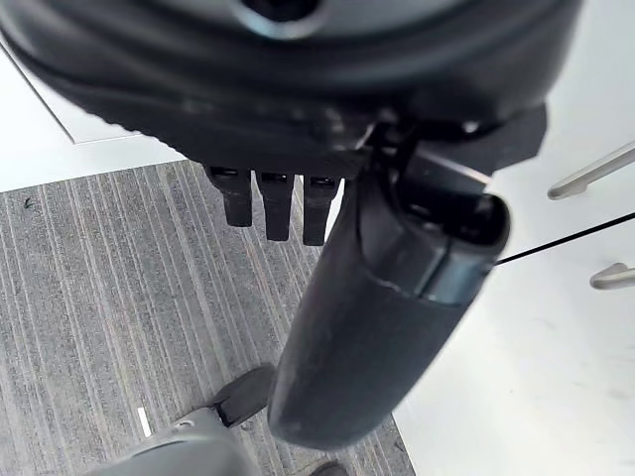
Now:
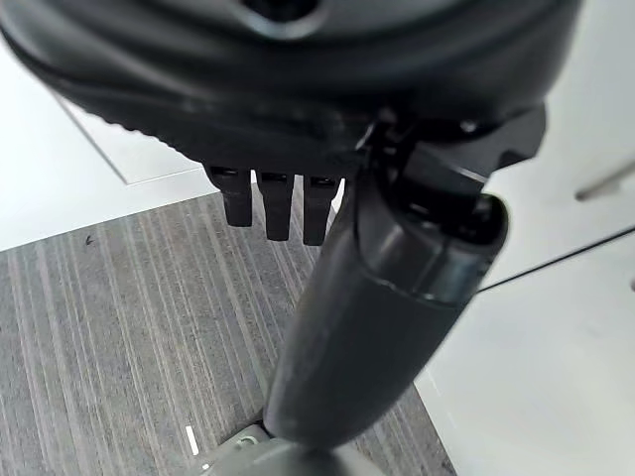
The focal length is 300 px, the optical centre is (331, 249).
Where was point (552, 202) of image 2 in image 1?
[525, 198]
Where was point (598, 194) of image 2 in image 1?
[568, 194]
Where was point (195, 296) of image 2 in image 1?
[152, 271]
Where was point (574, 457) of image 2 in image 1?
[518, 434]
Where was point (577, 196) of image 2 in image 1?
[550, 194]
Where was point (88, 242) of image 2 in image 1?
[27, 205]
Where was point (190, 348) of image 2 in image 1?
[145, 327]
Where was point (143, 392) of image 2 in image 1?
[90, 371]
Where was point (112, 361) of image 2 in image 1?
[54, 338]
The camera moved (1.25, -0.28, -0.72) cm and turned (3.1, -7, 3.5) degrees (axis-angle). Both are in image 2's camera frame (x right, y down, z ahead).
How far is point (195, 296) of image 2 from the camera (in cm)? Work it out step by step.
In image 1: (152, 271)
Lens distortion: small
Corrected for the turn = (152, 271) rotated by (-3.1, 7, -3.5) degrees = (200, 295)
Parallax in x = 200 − 195 = 5 px, too small to triangulate
Depth ≈ 61.6 cm
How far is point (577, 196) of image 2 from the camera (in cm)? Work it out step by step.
In image 1: (550, 194)
Lens distortion: small
Corrected for the turn = (550, 194) rotated by (-3.1, 7, -3.5) degrees = (605, 190)
Parallax in x = 605 − 577 = 28 px
Pixels from centre = 605 − 331 = 274 px
Depth = (focal length × move right − pixels from centre × move ahead) ÷ parallax = (300 × 1.25 − 274 × (-0.72)) ÷ 28 = (375 − (-197.28)) ÷ 28 = 572.28 ÷ 28 = 20.4 cm
